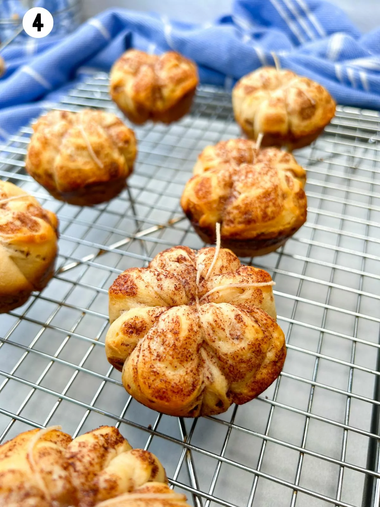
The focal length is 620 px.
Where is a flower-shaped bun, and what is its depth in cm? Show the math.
Position in the image: (195, 331)
Endpoints: (110, 318), (285, 347)
Span in pixels = sqrt((285 - 110)^2 + (347 - 318)^2) = 177 px
Real span: about 7.8 cm
Depth = focal length * real span / span in pixels = 620 * 7.8 / 177 = 27.3 cm
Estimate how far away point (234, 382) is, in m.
0.273
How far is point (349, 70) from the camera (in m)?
0.419
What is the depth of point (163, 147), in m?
0.435
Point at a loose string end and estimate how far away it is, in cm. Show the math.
Position in the image: (216, 250)
Endpoints: (206, 279), (219, 223)
Span in pixels = sqrt((219 - 206)^2 + (279 - 223)^2) = 57 px
Real span: about 2.7 cm
Depth = focal length * real span / span in pixels = 620 * 2.7 / 57 = 29.4 cm
